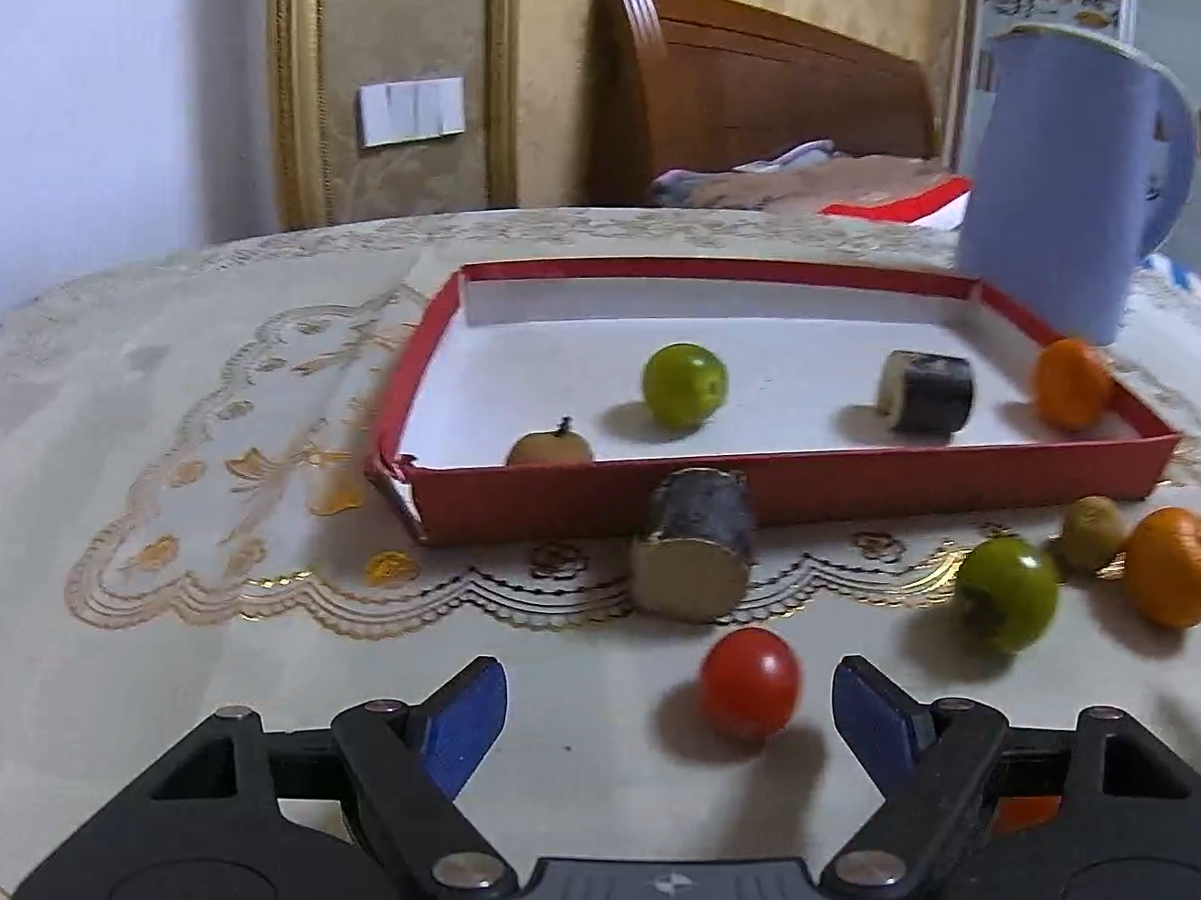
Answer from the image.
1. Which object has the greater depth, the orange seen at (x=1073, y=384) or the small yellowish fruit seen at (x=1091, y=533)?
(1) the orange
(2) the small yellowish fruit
1
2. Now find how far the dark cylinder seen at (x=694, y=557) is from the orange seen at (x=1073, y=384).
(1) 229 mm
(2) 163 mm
1
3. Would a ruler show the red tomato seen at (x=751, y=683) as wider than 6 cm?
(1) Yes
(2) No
2
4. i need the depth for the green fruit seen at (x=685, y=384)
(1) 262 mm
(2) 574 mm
1
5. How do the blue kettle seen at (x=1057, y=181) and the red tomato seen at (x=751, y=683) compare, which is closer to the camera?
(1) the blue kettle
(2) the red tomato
2
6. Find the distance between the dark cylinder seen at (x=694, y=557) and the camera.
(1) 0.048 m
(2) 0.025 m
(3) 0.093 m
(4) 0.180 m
4
